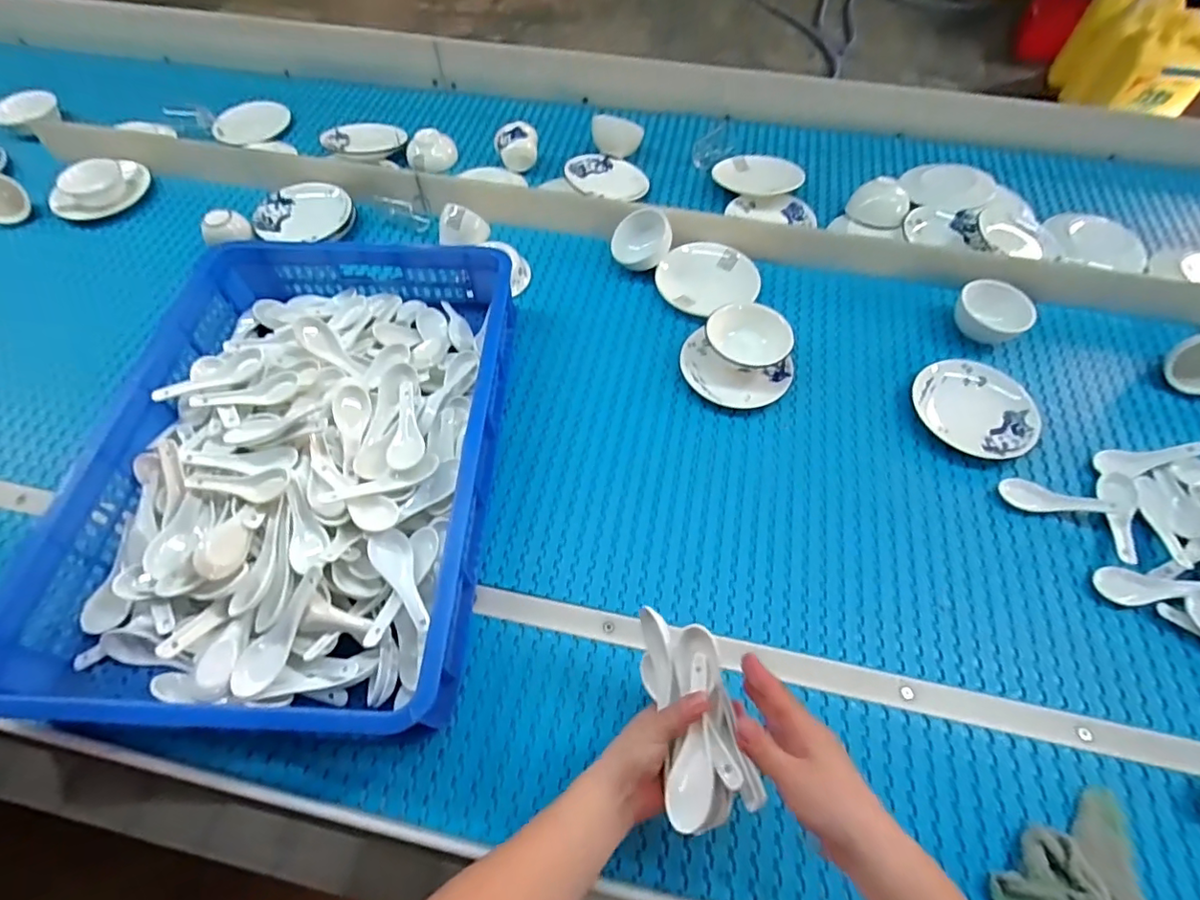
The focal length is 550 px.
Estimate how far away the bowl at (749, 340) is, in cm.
74.2
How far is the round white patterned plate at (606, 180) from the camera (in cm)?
95.9
